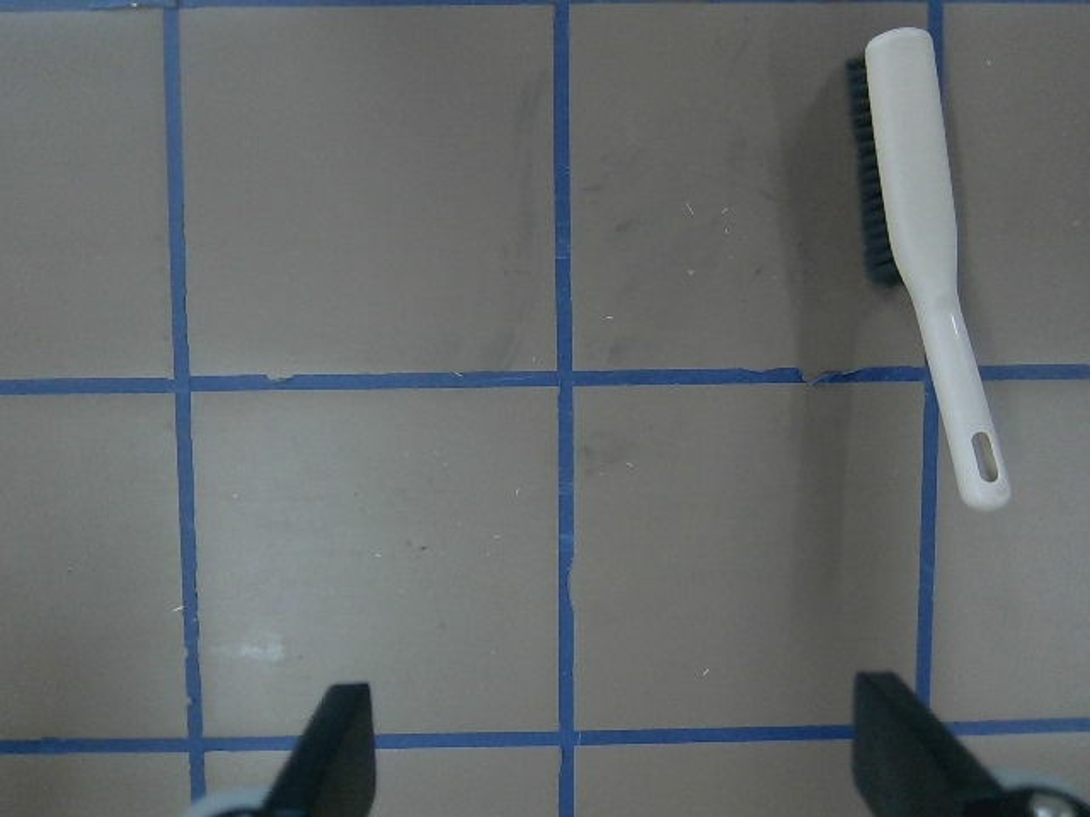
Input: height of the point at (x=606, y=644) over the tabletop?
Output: Approximately 0.0 cm
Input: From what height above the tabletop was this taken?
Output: Approximately 50.7 cm
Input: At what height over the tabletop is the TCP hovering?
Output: Approximately 35.2 cm
